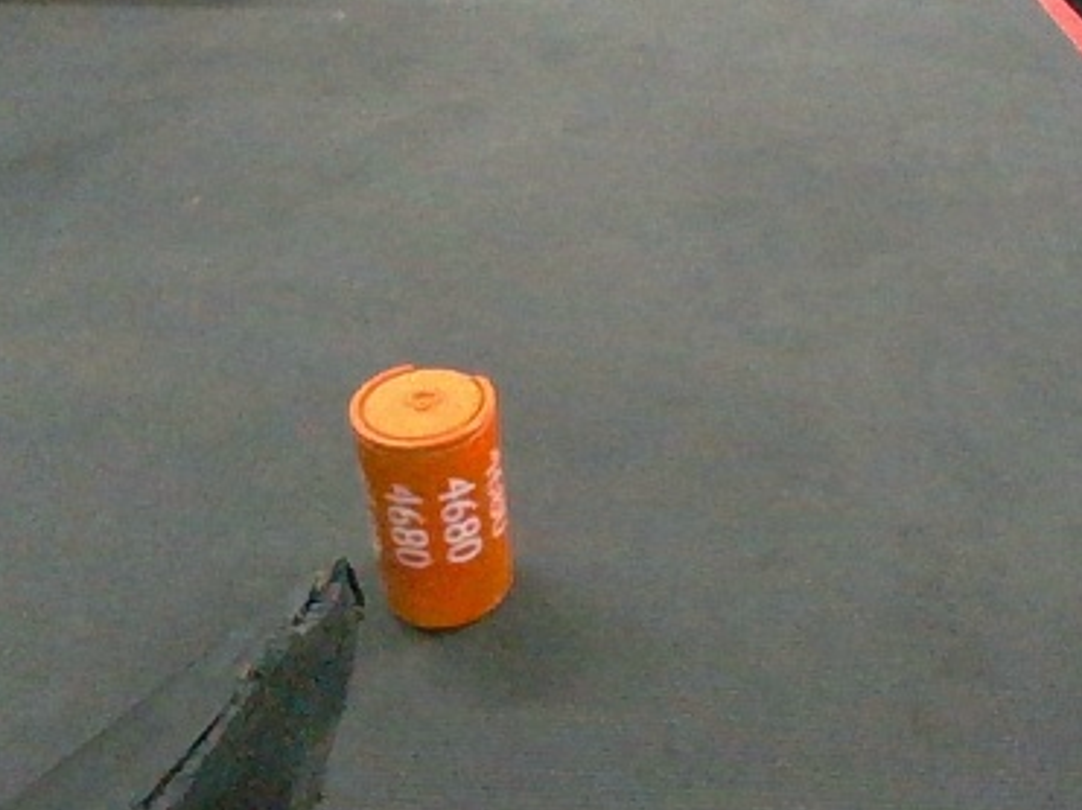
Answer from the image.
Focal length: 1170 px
Tell me the width of the orange cap located at (x=430, y=493) in the real world. I need it in cm.
4 centimeters.

How long is the orange cap located at (x=430, y=493) at its longest point (cm)?
9 centimeters.

How far away from the viewer does the orange cap located at (x=430, y=493) sit (cm)?
37 centimeters.

